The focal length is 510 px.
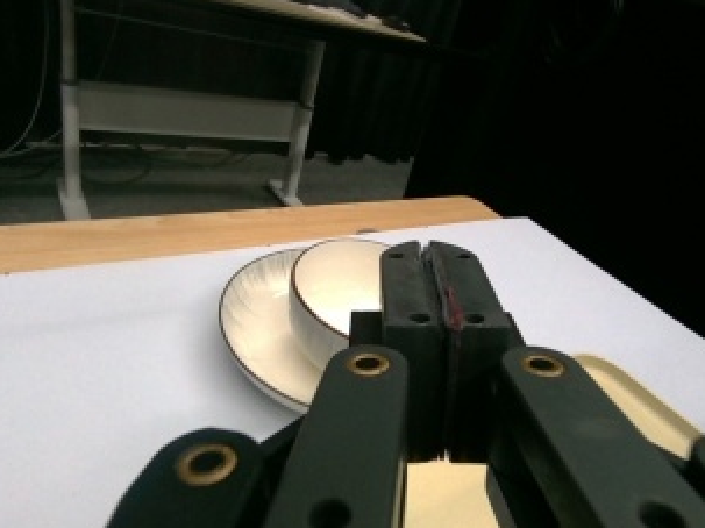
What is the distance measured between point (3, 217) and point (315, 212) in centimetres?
134.5

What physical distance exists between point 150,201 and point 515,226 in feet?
4.711

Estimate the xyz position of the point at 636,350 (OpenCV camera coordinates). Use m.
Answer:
(0.277, 0.084, 0.479)

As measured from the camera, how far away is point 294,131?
180.8 cm

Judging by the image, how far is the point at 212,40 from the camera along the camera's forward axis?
5.474 ft

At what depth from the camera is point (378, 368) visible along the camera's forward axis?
73mm

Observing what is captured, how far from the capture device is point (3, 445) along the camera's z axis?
0.263m

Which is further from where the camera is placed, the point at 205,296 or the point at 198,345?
the point at 205,296

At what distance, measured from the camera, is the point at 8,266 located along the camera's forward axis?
0.399 m

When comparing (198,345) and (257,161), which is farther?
(257,161)

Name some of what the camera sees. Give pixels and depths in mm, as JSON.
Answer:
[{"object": "bowl", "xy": [331, 287], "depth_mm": 363}]

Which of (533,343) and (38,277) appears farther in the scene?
(533,343)

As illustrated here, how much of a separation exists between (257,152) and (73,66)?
2.942ft

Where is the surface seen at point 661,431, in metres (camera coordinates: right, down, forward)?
(0.243, 0.132, 0.384)

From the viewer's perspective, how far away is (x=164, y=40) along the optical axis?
1.597 meters

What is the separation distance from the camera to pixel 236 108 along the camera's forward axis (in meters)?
1.726

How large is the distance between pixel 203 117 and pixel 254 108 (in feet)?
0.573

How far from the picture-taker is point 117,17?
1499 millimetres
